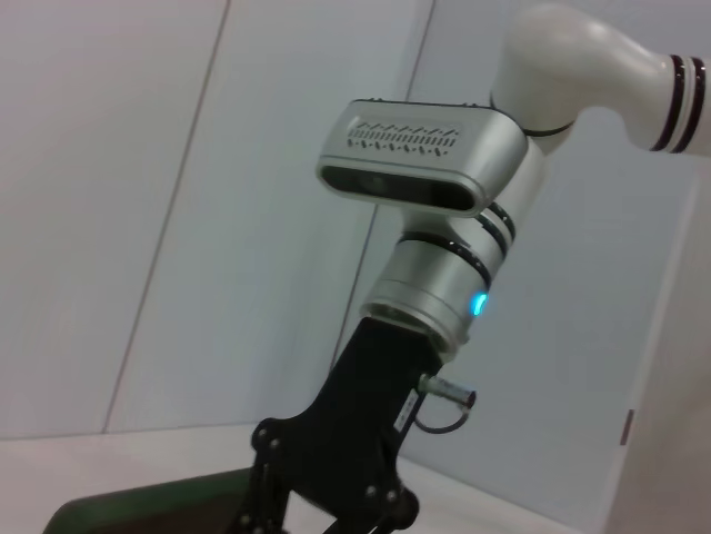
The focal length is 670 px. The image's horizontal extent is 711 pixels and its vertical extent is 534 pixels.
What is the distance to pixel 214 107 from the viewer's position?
666 millimetres

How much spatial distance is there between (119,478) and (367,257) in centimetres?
49.6

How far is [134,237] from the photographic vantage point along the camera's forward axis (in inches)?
24.28

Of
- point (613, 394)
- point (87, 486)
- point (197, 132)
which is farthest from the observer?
point (613, 394)

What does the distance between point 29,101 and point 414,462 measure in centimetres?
63.3

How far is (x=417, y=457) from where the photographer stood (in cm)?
89.7

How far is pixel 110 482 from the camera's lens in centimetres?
54.2

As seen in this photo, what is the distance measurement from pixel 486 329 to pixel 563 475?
19.8 centimetres

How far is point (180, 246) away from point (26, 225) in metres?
0.163

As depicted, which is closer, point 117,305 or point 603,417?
point 117,305

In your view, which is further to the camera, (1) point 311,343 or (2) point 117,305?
(1) point 311,343

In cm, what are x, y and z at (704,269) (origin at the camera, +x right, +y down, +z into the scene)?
(74.8, 0.0, 143.4)

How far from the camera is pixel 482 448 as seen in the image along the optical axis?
34.13 inches

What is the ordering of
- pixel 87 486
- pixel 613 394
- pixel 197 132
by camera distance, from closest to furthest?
pixel 87 486, pixel 197 132, pixel 613 394

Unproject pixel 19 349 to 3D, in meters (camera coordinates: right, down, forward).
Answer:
(-0.262, 0.064, 0.545)

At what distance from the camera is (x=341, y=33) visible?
819 millimetres

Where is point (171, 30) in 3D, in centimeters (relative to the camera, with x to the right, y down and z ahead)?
(-15.6, -21.2, 60.3)

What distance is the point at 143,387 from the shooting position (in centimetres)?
66.8

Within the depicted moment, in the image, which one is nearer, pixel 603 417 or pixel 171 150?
pixel 171 150

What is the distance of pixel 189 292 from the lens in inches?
27.21

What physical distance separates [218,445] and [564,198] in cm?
51.9

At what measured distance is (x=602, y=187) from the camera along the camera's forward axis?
85.0 cm

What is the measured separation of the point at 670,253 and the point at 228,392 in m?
0.549
